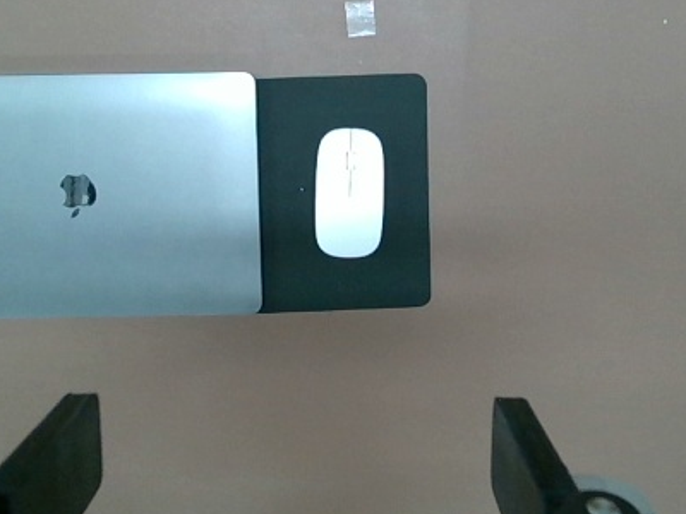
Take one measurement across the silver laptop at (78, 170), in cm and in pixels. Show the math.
Real span ~ 20.7 cm
Edges: (77, 76), (80, 316)
Span in pixels = sqrt((80 - 77)**2 + (316 - 76)**2) = 240 px
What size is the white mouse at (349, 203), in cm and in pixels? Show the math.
Real span ~ 11.3 cm
Edges: (349, 129), (349, 257)
Span in pixels = 257 - 129 = 128 px
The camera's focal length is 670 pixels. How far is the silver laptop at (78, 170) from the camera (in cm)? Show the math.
Distance = focal length * real span / span in pixels = 670 * 20.7 / 240 = 57.8 cm
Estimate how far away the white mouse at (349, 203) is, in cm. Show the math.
Distance = focal length * real span / span in pixels = 670 * 11.3 / 128 = 59.1 cm
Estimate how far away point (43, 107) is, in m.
0.558
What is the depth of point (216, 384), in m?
0.598
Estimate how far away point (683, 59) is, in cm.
58.0
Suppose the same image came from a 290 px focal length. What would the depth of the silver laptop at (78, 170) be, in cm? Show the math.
Distance = focal length * real span / span in pixels = 290 * 20.7 / 240 = 25.0 cm
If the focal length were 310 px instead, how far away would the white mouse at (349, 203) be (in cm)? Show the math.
Distance = focal length * real span / span in pixels = 310 * 11.3 / 128 = 27.4 cm
